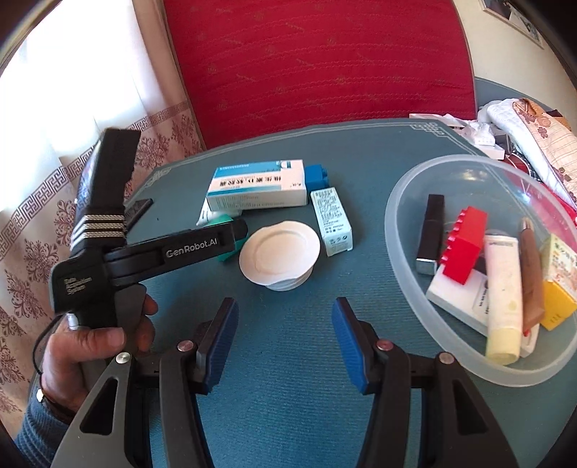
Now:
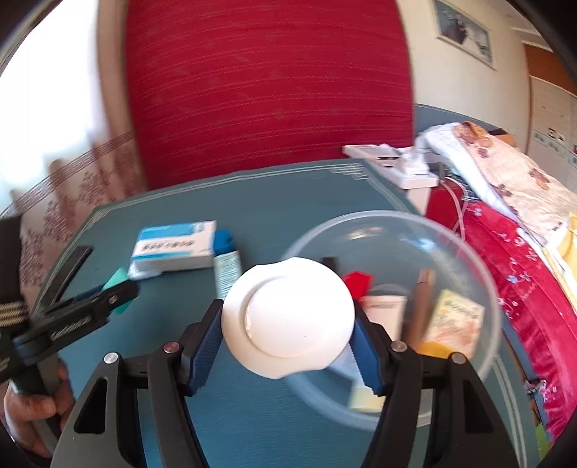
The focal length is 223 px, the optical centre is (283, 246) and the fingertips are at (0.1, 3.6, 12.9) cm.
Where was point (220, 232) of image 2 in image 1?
[312, 167]
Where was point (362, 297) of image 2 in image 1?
[482, 233]
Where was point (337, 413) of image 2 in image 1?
[473, 361]
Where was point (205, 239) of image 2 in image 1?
[295, 174]
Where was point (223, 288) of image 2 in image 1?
[327, 222]
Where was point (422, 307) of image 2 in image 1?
[533, 250]
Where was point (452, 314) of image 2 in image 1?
[561, 257]
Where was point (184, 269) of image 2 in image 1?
[268, 206]
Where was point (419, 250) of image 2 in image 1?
[517, 202]
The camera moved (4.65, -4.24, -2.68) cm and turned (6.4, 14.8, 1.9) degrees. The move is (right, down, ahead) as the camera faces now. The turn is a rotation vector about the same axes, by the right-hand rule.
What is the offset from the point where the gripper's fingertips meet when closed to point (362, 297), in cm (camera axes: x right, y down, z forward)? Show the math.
Match in image 1: (482, 233)
Lens distortion: too large to triangulate
Estimated depth ≈ 16.9 cm
Right of the camera ≈ 6.4 cm
Down from the camera ≈ 4.2 cm
From the fingertips = (right, down, depth) - fingertips = (6.4, 4.2, 16.9) - (0.1, 3.6, 12.9) = (6.3, 0.6, 4.0) cm
Would the fingertips close on that exact spot? no
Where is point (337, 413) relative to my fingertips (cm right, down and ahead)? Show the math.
Match in image 1: (473, 361)
Lens distortion: too large to triangulate
Estimated depth ≈ 11.1 cm
Right of the camera ≈ 3.4 cm
Down from the camera ≈ 10.8 cm
From the fingertips = (right, down, depth) - fingertips = (3.4, 10.8, 11.1) - (0.1, 3.6, 12.9) = (3.3, 7.2, -1.8) cm
Would the fingertips close on that exact spot? no
